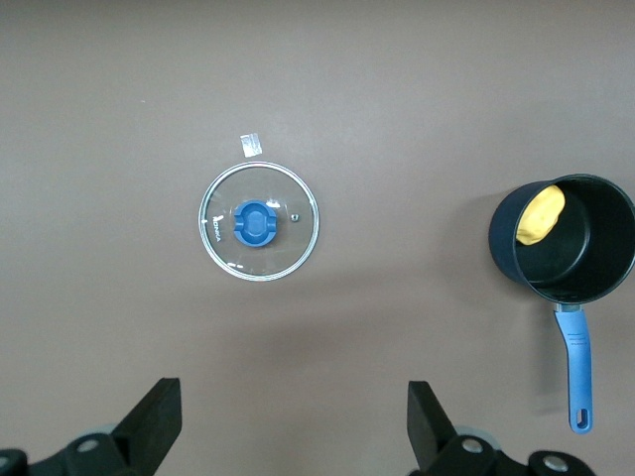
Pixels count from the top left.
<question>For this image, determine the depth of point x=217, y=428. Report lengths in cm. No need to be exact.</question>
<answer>58cm</answer>
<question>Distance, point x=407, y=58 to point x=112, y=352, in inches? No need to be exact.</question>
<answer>24in</answer>
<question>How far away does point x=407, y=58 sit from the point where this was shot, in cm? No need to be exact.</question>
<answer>54cm</answer>
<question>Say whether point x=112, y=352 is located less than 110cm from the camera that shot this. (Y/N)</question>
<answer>Y</answer>
